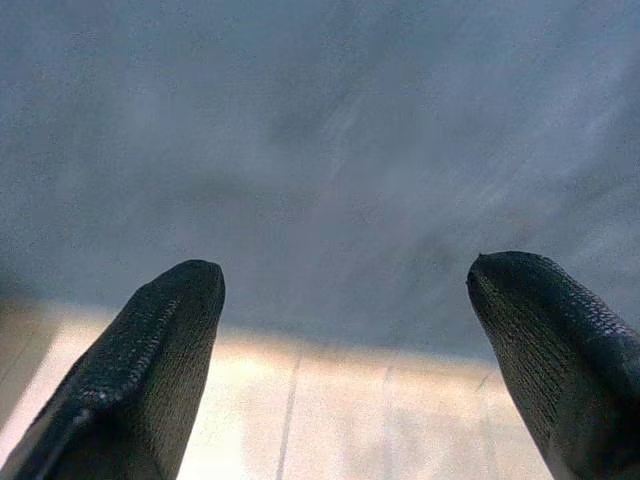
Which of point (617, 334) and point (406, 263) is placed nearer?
point (617, 334)

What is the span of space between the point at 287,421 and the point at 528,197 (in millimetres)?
596

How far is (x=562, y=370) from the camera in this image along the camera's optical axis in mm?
67

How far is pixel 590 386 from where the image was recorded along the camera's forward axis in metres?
0.061

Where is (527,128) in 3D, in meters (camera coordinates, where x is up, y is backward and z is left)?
(0.098, -0.357, -0.180)

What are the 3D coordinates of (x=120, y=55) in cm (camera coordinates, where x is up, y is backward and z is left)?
(15.7, -34.4, 17.1)

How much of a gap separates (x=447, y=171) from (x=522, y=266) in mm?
331

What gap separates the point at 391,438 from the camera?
0.760m

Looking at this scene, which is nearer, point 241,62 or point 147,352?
point 147,352

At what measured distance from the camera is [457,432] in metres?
0.767

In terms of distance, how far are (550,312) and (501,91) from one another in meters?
0.316

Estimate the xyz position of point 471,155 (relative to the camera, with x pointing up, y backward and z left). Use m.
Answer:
(0.079, -0.381, -0.140)

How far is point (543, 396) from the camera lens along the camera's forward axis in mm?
73

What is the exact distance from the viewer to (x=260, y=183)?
1.416 feet

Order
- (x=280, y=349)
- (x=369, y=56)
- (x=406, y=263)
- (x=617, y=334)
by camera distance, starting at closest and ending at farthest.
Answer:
(x=617, y=334) → (x=369, y=56) → (x=406, y=263) → (x=280, y=349)

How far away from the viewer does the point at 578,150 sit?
37.0 centimetres

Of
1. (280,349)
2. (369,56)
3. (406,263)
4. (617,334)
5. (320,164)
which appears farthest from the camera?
(280,349)

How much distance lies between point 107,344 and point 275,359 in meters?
0.741

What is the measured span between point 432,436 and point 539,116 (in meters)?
0.631

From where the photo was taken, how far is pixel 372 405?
79.4cm

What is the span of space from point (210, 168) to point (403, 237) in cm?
22.6

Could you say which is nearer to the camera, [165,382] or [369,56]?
[165,382]

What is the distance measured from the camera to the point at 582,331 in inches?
2.52
